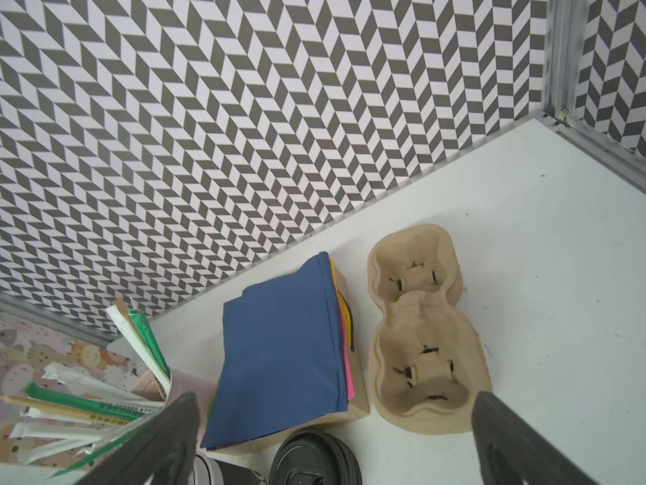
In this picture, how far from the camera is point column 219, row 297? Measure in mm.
580 mm
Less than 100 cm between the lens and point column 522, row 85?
yes
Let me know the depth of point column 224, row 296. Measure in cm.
57.4 cm
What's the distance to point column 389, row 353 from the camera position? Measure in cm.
27.8 cm
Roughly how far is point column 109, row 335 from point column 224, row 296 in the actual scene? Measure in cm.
41.3 cm
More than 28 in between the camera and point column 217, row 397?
no
